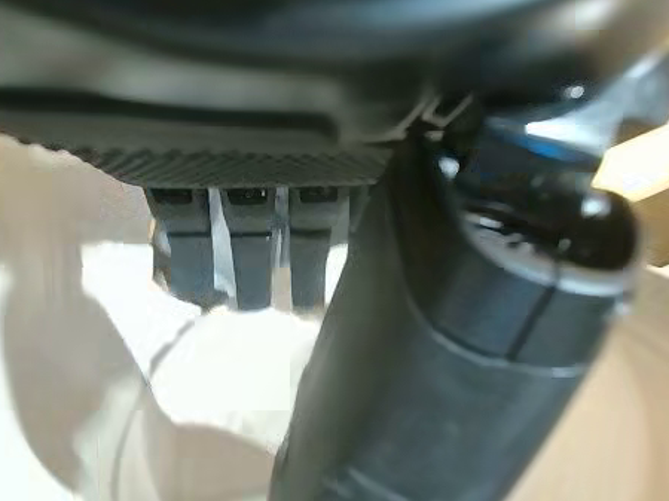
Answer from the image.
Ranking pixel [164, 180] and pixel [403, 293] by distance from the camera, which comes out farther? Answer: The farther one is pixel [164, 180].
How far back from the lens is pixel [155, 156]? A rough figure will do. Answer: Roughly 72 millimetres.
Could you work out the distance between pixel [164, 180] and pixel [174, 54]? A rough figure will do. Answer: ~38 millimetres
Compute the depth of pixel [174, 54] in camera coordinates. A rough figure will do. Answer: About 47 millimetres.
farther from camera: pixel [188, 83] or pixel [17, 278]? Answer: Pixel [17, 278], I'd say.
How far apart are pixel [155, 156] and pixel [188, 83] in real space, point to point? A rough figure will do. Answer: approx 25 millimetres
